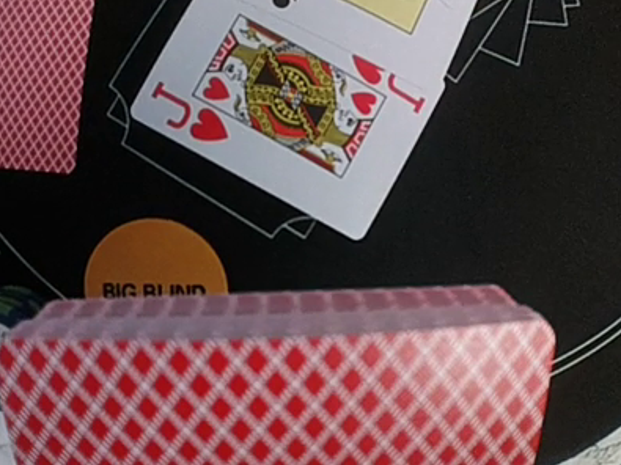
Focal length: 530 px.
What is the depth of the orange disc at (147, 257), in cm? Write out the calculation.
True size ≈ 4.3 cm
Opposite edges: (90, 259), (216, 255)
Size in pixels = √((216 - 90)² + (259 - 255)²) = 126 px
Depth = focal length · true size / size in pixels = 530 · 4.3 / 126 = 18.1 cm
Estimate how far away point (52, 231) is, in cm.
17.1
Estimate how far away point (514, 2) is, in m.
0.170
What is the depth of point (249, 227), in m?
0.174
